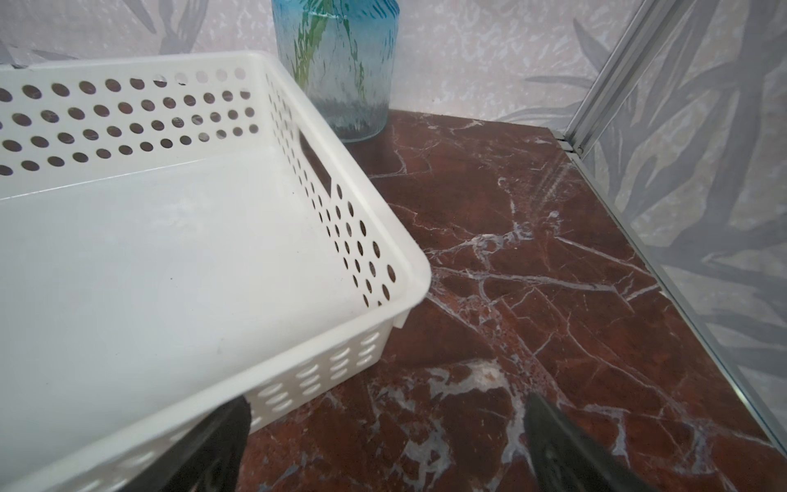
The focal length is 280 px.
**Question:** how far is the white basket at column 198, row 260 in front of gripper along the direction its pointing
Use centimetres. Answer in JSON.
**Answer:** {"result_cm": 11.1}

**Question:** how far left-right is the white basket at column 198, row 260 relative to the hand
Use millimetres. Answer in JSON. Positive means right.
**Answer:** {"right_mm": -136}

